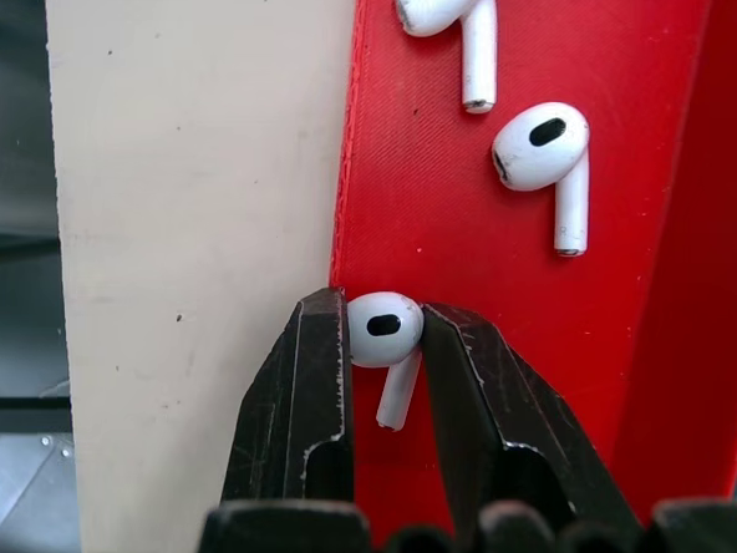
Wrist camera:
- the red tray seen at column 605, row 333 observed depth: 11 centimetres
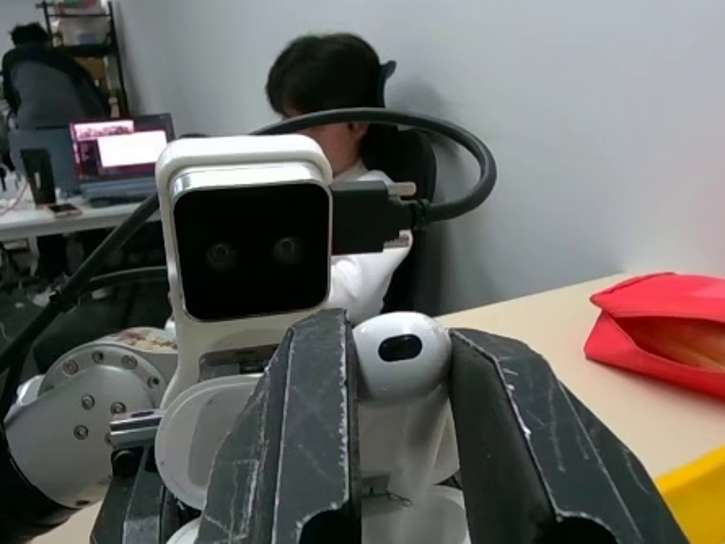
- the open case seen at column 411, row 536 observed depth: 11 centimetres
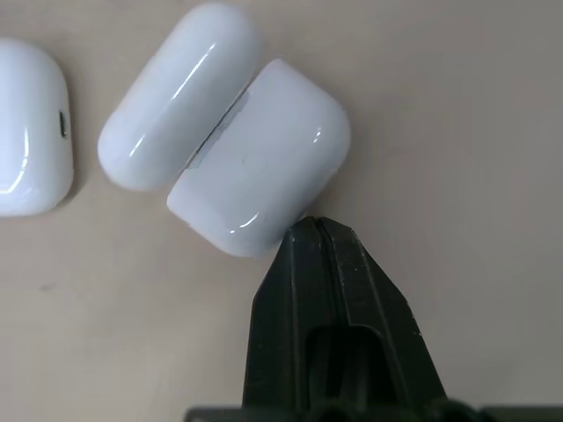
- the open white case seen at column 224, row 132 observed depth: 8 centimetres
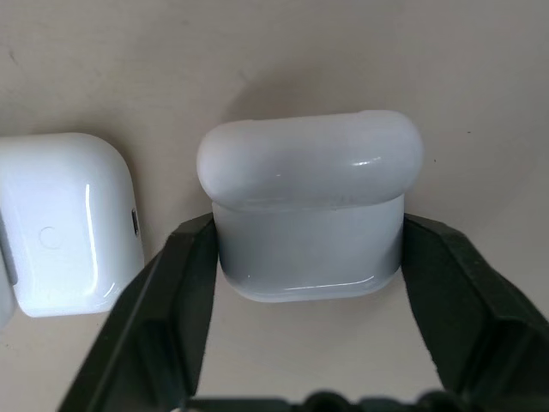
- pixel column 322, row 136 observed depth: 7 centimetres
